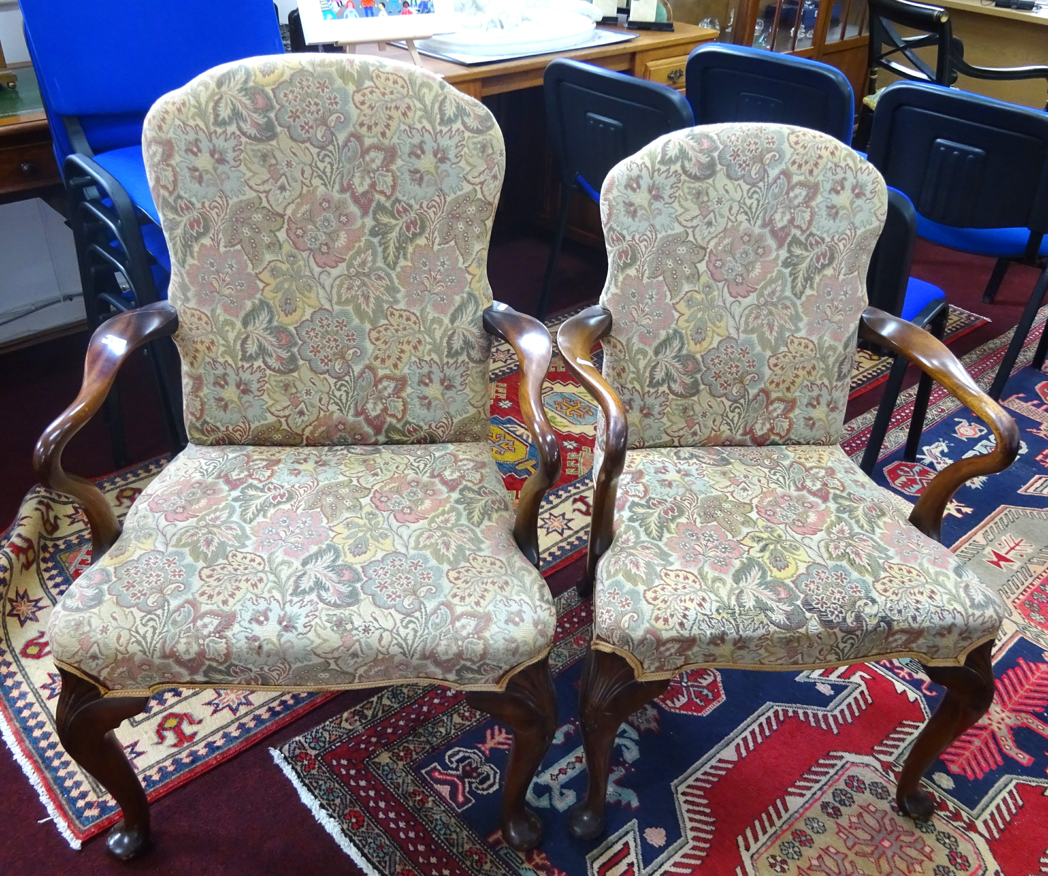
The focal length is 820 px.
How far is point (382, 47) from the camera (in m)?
1.929
